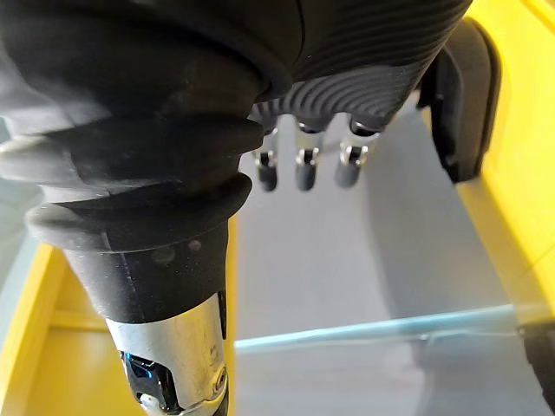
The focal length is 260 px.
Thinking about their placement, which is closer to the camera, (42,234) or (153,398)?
(42,234)

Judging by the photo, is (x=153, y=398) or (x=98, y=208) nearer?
(x=98, y=208)

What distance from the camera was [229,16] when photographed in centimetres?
4.5

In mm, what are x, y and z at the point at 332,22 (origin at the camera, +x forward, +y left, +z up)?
(62, -15, 47)

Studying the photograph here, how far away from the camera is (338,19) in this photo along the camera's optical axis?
62mm

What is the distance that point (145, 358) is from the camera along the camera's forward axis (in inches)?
3.12

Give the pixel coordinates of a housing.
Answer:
(463,96)

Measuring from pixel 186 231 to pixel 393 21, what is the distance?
0.073 metres

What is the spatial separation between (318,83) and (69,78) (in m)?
0.072

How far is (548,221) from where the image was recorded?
243mm

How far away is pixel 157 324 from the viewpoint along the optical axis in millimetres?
74

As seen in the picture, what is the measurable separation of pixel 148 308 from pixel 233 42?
0.068m

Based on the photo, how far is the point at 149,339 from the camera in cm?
7.6

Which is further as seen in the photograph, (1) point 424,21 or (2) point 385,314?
(2) point 385,314

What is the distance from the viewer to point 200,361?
0.289 ft

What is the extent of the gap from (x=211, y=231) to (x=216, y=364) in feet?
0.183

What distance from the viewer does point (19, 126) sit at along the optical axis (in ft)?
0.152

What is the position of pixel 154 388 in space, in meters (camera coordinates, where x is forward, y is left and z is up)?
(0.085, 0.038, -0.056)
